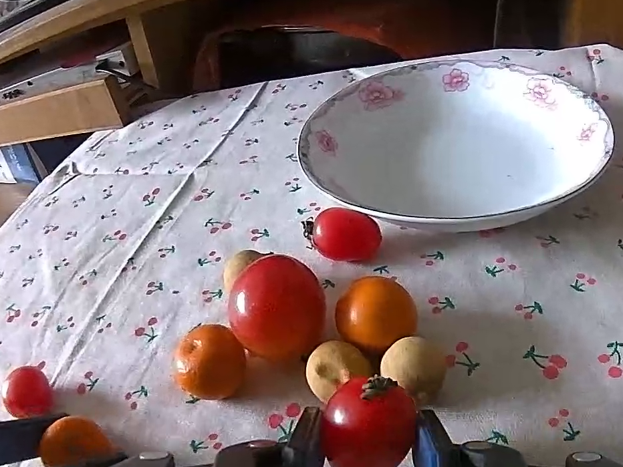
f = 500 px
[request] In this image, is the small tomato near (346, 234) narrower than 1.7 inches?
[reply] yep
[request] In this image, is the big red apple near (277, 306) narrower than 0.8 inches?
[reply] nope
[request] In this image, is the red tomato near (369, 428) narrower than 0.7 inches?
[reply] nope
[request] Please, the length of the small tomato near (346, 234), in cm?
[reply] 4.1 centimeters
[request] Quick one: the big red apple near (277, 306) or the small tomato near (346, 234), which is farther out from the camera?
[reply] the small tomato
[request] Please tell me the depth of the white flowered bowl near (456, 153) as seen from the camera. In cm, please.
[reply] 29.8 centimeters
